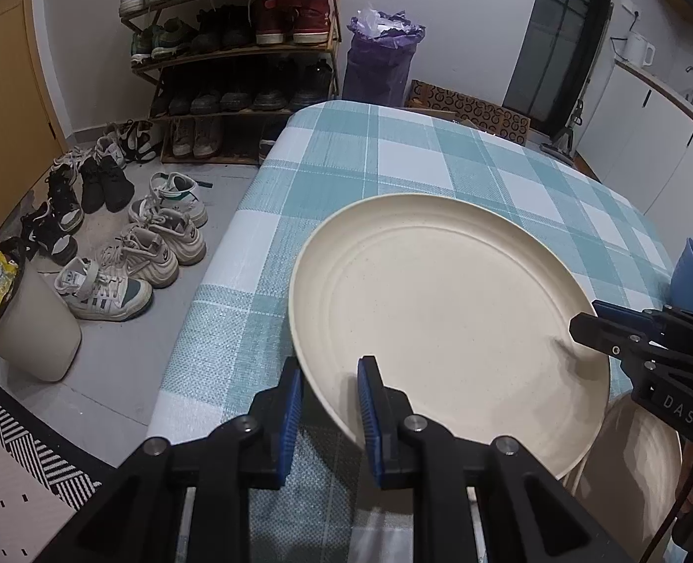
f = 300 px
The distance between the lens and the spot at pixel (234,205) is 85.8 cm.
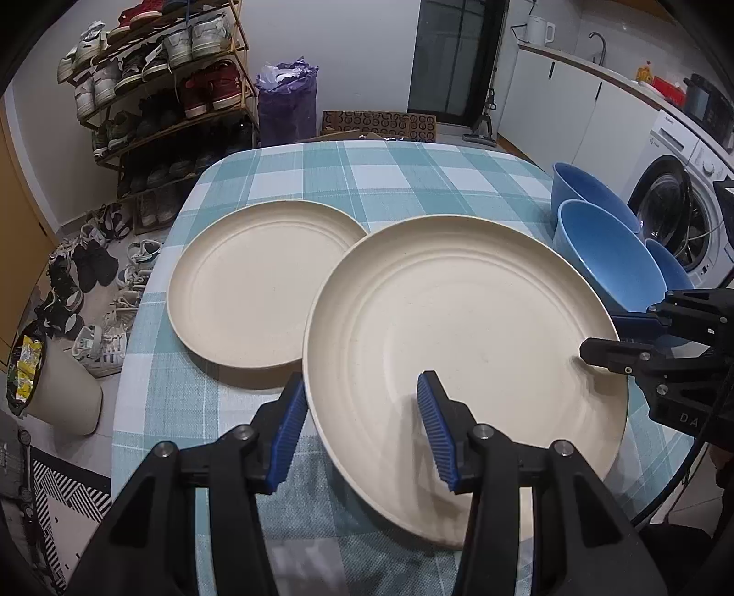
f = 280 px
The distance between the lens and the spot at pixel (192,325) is 20.9 cm.
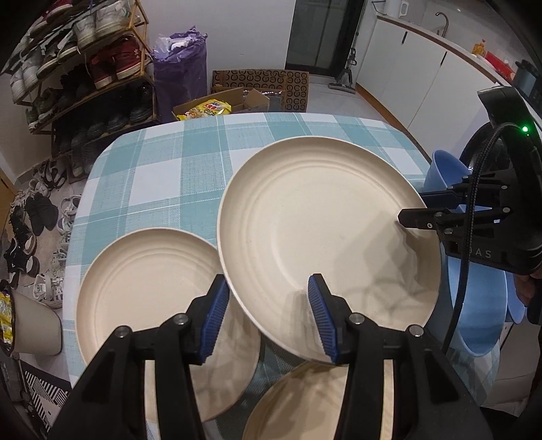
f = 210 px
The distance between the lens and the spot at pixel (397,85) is 108.7 cm.
